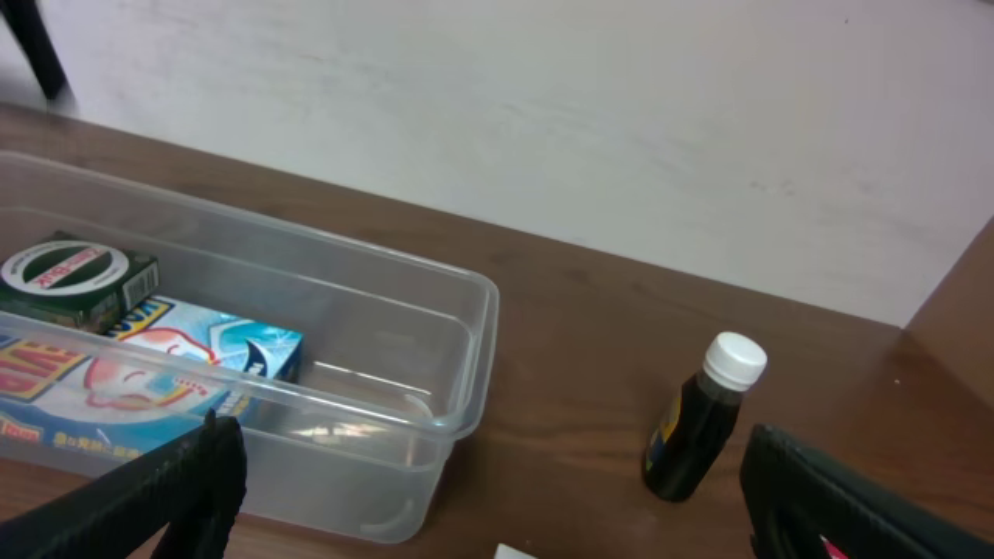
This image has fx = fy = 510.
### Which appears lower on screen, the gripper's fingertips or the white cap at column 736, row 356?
In the frame, the gripper's fingertips appear lower than the white cap at column 736, row 356.

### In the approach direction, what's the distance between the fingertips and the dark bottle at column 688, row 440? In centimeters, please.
Approx. 16.0 cm.

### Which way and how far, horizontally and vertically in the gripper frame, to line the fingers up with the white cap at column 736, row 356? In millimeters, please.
To line the gripper up with the white cap at column 736, row 356 in its own frame, it should move 134 mm right and 84 mm down.

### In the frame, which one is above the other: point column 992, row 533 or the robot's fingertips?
The robot's fingertips appear above point column 992, row 533 in the frame.

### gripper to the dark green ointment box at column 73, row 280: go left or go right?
From what I can see, left.

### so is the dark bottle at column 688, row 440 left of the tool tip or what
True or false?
False

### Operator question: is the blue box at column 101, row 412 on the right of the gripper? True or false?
False

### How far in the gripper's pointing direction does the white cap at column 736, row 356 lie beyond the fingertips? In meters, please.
Still 0.163 m.

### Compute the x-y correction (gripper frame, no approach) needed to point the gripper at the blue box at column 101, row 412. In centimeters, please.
To center the blue box at column 101, row 412 on the tool axis, the gripper moves 16.6 cm left and 6.8 cm down.

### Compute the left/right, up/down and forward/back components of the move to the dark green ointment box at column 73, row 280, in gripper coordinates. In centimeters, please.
The gripper should go 22.9 cm left, 4.3 cm down and 17.3 cm forward.

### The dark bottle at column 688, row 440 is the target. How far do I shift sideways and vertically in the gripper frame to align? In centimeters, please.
The sideways and vertical offset from the gripper's axis to the dark bottle at column 688, row 440 is 11.5 cm right and 14.0 cm down.

